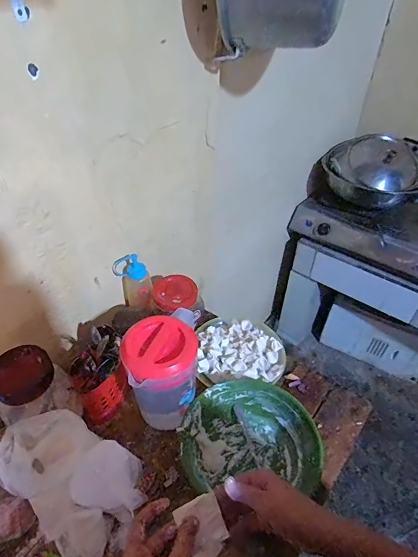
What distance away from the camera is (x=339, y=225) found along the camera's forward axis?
4.597ft

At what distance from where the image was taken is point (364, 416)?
0.728 metres

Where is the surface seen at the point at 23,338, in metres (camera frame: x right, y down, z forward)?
(-0.374, 0.120, 0.668)

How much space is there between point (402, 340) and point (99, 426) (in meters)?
1.394

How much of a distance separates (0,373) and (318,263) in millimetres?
1252

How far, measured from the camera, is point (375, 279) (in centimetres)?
137.1

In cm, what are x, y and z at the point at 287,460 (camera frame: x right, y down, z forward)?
(14.7, 34.5, 64.5)

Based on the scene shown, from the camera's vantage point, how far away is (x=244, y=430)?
0.681m

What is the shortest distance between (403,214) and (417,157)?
26.4cm

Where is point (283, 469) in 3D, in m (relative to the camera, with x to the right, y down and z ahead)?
(0.138, 0.356, 0.635)

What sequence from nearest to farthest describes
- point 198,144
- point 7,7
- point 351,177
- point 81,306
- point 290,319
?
point 7,7 < point 81,306 < point 198,144 < point 351,177 < point 290,319

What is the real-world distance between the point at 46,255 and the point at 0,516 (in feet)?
1.455

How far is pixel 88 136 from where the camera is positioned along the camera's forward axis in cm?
59.0

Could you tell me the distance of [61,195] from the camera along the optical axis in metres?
0.604

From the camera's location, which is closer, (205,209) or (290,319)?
(205,209)

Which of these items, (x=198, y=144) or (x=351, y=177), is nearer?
(x=198, y=144)

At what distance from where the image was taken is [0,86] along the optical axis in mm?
472

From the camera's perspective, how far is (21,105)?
50.0 cm

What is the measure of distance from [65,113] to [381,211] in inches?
45.12

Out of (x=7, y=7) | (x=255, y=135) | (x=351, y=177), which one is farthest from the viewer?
(x=255, y=135)

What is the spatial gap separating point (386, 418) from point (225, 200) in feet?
4.045

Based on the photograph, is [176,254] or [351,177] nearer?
[176,254]

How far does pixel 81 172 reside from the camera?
2.007 ft
